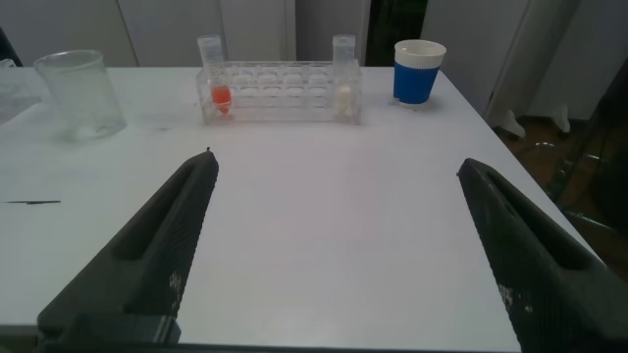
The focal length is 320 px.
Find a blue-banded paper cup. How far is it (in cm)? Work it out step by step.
Location: (419, 54)
Edge pixels: (419, 104), (420, 41)
Apparent size = √((420 − 419)² + (104 − 41)²) = 63 px
Real size ≈ 10.2 cm
Distance from the camera = focal length × real size / apparent size = 320 × 10.2 / 63 = 51.8 cm
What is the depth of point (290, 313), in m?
0.260
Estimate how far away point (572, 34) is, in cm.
156.6
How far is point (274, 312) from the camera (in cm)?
26.1
